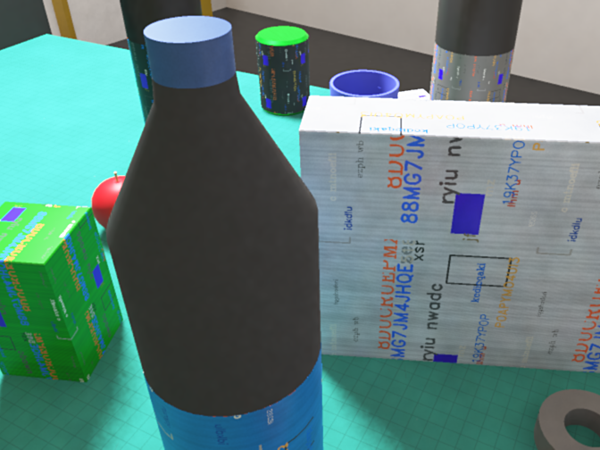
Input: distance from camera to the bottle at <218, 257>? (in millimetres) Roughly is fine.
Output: I'd say 221 millimetres.
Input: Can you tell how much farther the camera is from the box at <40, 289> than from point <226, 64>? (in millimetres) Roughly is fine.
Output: Depth difference is 219 millimetres.
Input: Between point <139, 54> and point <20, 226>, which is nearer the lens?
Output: Point <20, 226> is nearer.
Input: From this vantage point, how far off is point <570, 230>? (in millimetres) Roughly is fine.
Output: The camera is 395 millimetres from point <570, 230>.
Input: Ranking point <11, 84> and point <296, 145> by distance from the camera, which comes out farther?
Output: Point <11, 84> is the farther one.
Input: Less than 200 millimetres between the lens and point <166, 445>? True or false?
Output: false
